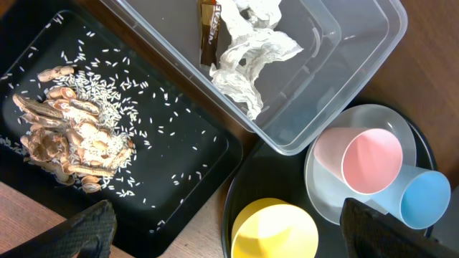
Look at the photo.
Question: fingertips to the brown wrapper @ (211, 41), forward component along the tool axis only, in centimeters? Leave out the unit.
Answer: 19.8

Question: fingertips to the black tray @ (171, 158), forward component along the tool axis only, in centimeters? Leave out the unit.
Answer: 18.4

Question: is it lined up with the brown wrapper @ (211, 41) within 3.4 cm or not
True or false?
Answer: False

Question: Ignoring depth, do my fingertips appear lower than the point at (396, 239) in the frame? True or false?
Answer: False

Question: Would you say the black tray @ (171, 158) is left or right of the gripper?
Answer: left

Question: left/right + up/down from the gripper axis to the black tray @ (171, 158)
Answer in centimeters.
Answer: left 7.7, down 9.5

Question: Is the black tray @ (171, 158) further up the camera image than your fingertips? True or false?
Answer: True

